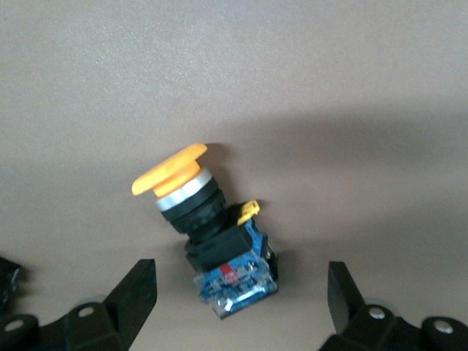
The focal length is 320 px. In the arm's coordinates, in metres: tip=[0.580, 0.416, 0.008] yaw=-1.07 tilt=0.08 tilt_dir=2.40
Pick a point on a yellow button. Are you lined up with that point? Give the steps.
Yellow button: pixel (207, 228)
Spot straight below the gripper: (245, 270)
Error right in the picture ≈ -0.013 m
Error up in the picture ≈ 0.031 m
Picture right, in the arm's axes = (cos(yaw), sin(yaw)) = (cos(-1.07), sin(-1.07)) = (0.480, -0.877)
Picture up, in the arm's axes = (-sin(yaw), cos(yaw)) = (0.877, 0.480)
Move = error right * picture right + error up * picture up = -0.013 * (0.480, -0.877) + 0.031 * (0.877, 0.480) = (0.021, 0.026) m
New position = tip + move = (0.580, 0.416) + (0.021, 0.026) = (0.601, 0.442) m
Length of the move = sqrt(0.021^2 + 0.026^2) = 0.033 m
Lined up (within 0.02 m)? 0.033 >= 0.02, so no
